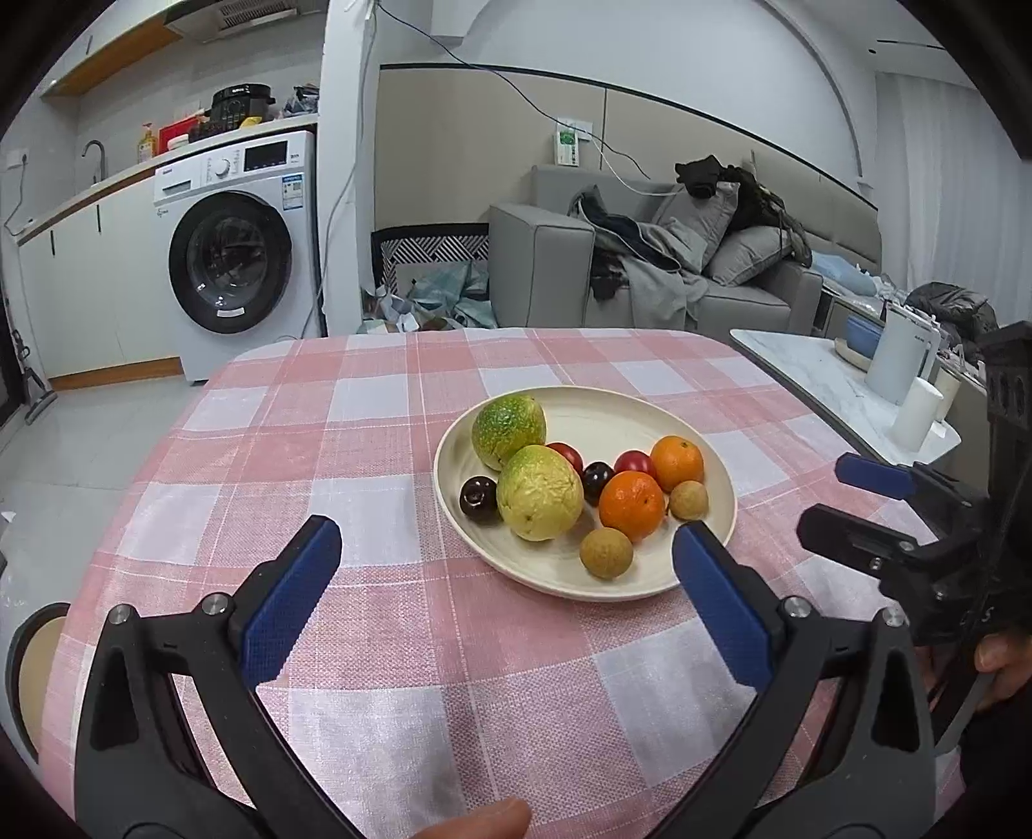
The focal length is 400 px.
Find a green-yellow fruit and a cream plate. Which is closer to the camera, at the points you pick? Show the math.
Green-yellow fruit: at (539, 485), depth: about 19.6 cm
Cream plate: at (604, 423), depth: about 31.8 cm
Comparison: 19.6 < 31.8
Closer: green-yellow fruit
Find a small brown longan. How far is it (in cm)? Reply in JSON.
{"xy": [607, 552], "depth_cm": 18.4}
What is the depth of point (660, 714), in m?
0.13
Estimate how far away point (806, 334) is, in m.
1.39
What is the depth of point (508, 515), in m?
0.20
